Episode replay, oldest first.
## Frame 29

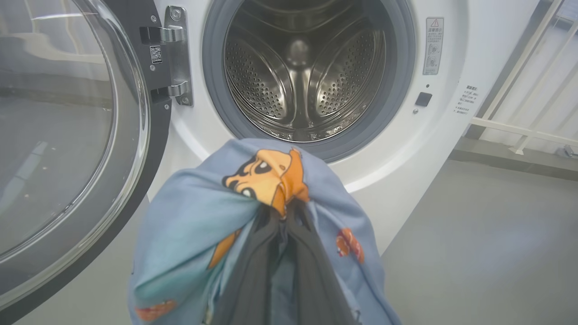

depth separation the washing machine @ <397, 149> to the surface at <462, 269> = 20.8cm.
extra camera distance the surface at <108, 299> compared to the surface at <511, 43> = 13.3cm.
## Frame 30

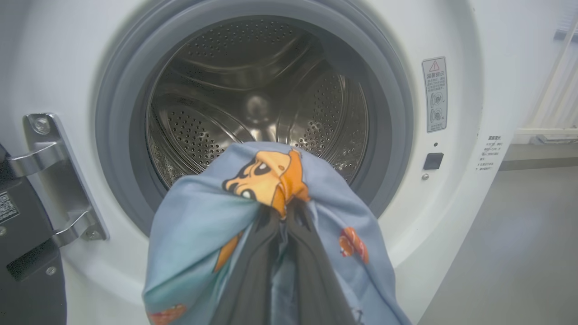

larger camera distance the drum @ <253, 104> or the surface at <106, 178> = The drum @ <253, 104>.
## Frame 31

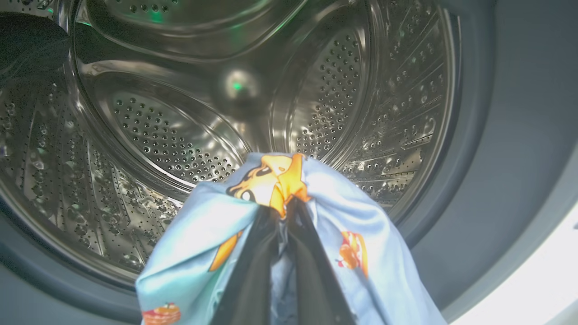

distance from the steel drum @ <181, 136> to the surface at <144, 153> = 7.3cm.
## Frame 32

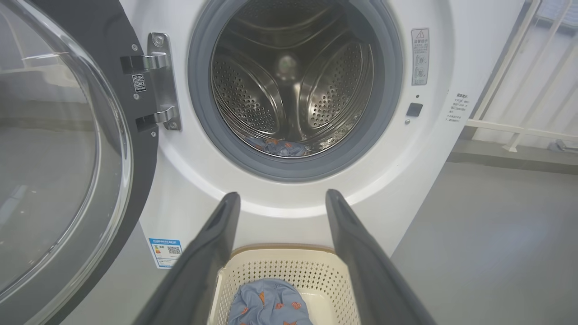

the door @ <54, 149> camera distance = 20.6cm.
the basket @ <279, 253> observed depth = 50.0cm.
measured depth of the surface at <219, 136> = 38.4cm.
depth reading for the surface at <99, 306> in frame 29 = 42.9cm.
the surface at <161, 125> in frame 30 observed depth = 52.2cm.
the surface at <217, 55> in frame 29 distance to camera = 33.8cm.
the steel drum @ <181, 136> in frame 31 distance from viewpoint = 40.3cm.
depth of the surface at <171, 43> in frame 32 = 30.6cm.
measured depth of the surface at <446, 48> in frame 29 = 33.4cm.
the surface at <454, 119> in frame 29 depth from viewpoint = 37.9cm.
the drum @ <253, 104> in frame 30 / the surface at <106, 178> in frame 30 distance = 36.6cm.
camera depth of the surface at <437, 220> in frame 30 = 30.3cm.
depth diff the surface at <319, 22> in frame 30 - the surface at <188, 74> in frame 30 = -28.9cm.
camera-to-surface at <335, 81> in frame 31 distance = 40.9cm.
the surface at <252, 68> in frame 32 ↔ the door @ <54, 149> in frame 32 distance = 51.9cm.
